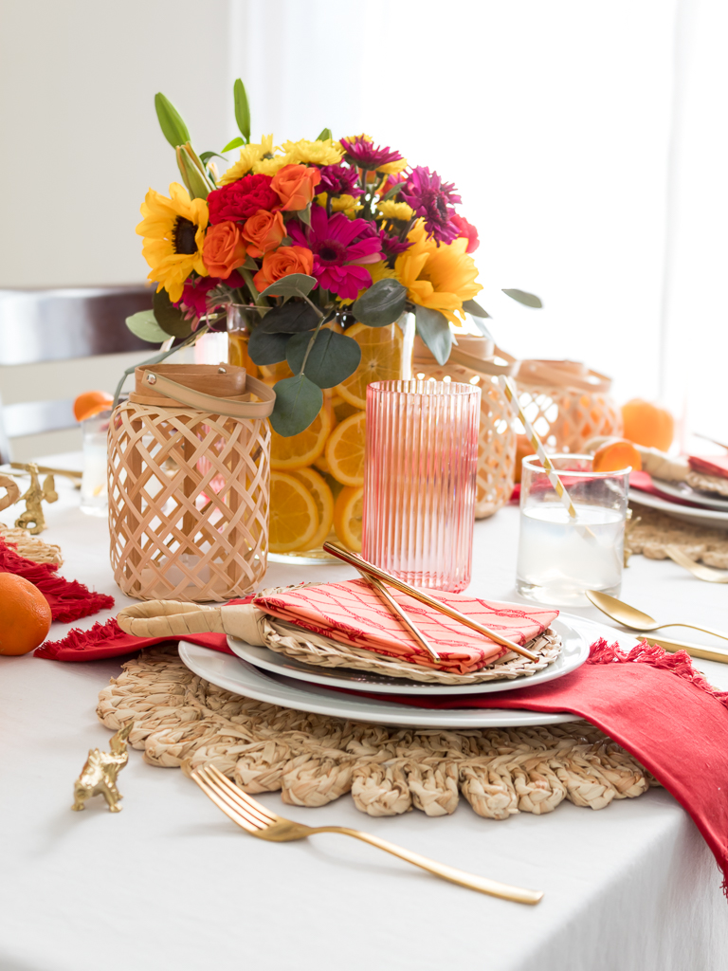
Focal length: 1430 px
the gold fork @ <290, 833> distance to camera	79.8 cm
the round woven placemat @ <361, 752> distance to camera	86.7 cm
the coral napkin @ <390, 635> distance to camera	91.0 cm
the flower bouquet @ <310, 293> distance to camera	124.8 cm
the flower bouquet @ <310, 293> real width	30.8 cm
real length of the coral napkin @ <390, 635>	18.6 cm
